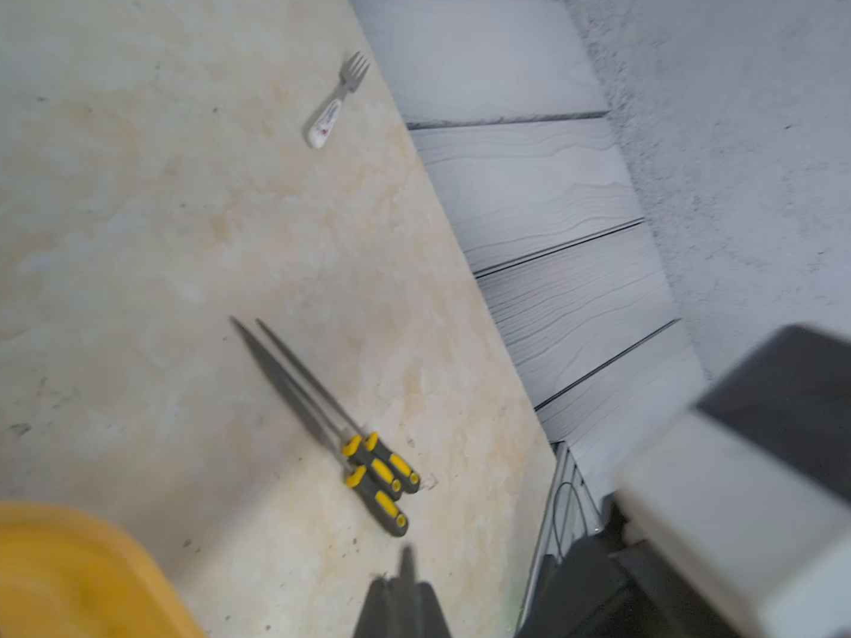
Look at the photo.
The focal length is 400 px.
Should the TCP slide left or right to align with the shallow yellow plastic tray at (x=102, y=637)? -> Left.
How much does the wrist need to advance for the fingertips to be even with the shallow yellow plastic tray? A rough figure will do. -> 0.03 meters.
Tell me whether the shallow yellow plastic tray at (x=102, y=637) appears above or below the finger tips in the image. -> Below.
